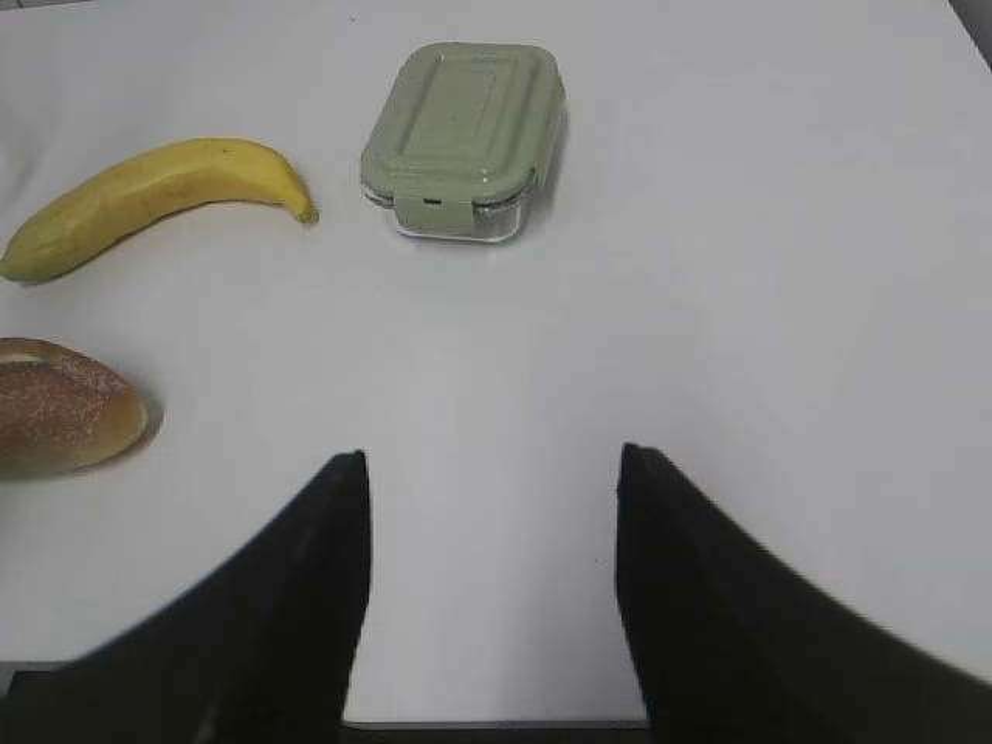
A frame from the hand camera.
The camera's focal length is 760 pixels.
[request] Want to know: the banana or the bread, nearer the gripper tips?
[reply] The bread.
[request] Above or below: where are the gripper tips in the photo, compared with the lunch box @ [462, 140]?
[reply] Below.
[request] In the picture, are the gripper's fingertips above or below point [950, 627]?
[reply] Above.
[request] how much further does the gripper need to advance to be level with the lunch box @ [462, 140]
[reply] 34.8 cm.
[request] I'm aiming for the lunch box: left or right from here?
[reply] Left.
